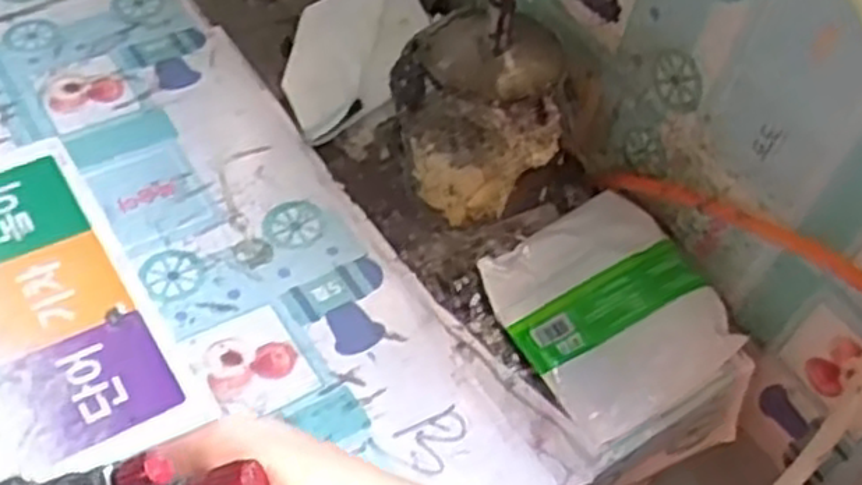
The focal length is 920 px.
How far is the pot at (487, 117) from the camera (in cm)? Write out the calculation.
Endpoints: (476, 8), (476, 222)
Actual span ≈ 13.3 cm
Span in pixels = 222 − 8 = 214 px
Distance from the camera = focal length × actual span / span in pixels = 920 × 13.3 / 214 = 57.2 cm
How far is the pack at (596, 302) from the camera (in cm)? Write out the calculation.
Endpoints: (548, 225), (674, 406)
Actual span ≈ 13.5 cm
Span in pixels = √((674 − 548)² + (406 − 225)²) = 221 px
Distance from the camera = focal length × actual span / span in pixels = 920 × 13.5 / 221 = 56.2 cm
